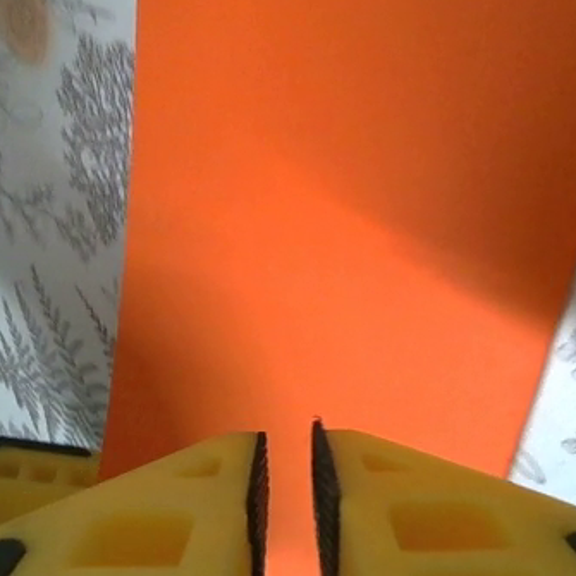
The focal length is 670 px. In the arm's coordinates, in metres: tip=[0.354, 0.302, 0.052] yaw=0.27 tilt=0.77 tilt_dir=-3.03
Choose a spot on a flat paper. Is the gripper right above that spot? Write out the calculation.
Flat paper: at (382, 136)
Where the gripper would land: (434, 353)
Offset right in the image: about -0.011 m
Offset up in the image: about 0.037 m
Image right, in the arm's axes = (cos(yaw), sin(yaw)) = (cos(0.27), sin(0.27)) = (0.964, 0.267)
Image up, in the arm's axes = (-sin(yaw), cos(yaw)) = (-0.267, 0.964)
Move = offset right * image right + offset up * image up = -0.011 * (0.964, 0.267) + 0.037 * (-0.267, 0.964) = (-0.020, 0.033) m
New position = tip + move = (0.354, 0.302) + (-0.020, 0.033) = (0.334, 0.335) m
Distance to move = sqrt((-0.020)^2 + 0.033^2) = 0.039 m
Lined up (within 0.02 m)? 0.039 >= 0.02, so no
